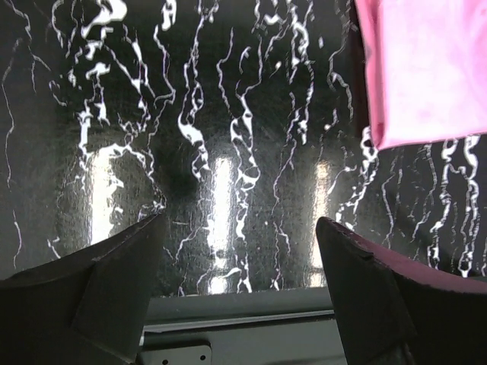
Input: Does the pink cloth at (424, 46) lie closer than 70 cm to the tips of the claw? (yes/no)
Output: yes
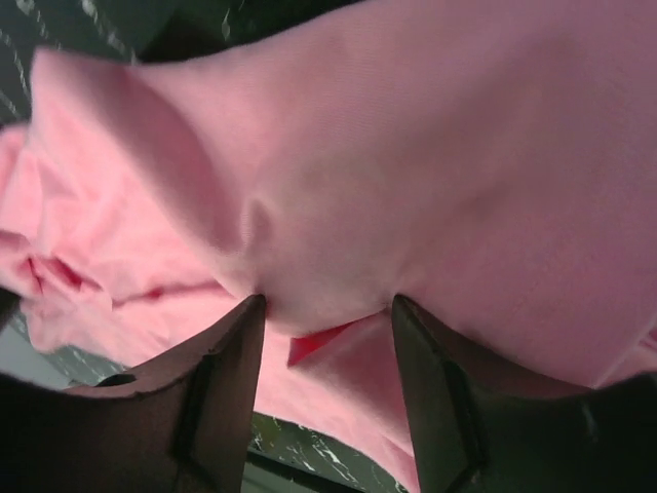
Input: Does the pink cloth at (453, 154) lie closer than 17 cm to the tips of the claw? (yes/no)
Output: yes
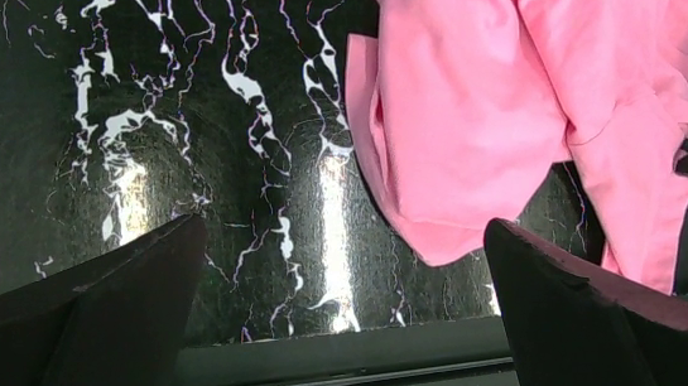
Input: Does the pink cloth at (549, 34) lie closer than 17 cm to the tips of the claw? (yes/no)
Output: no
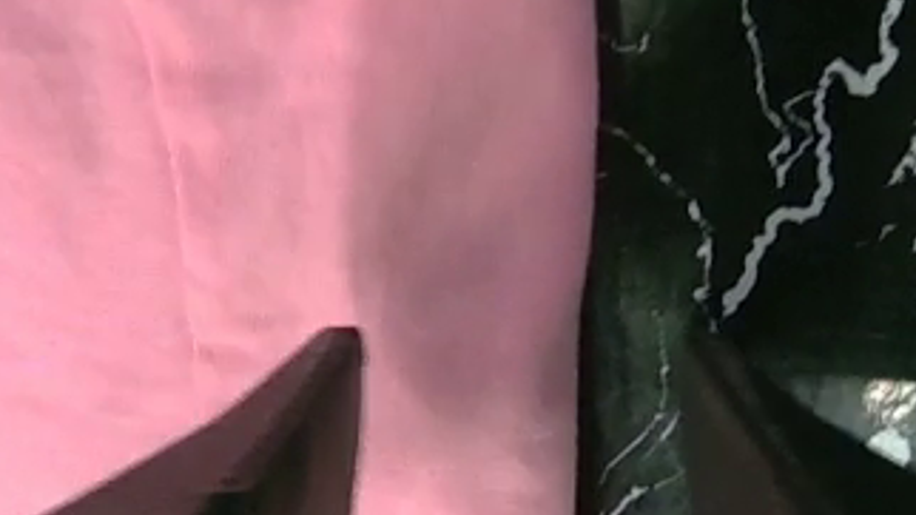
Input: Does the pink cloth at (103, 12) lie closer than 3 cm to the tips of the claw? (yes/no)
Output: no
